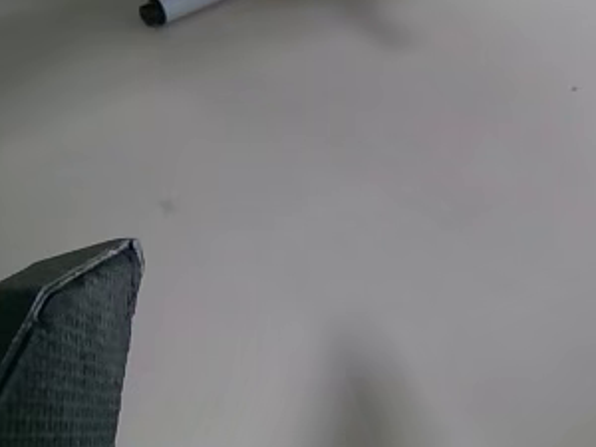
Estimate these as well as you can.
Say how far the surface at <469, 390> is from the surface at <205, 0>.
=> ~16.1 cm
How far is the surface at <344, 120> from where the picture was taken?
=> ~22.8 cm
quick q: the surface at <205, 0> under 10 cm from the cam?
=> No
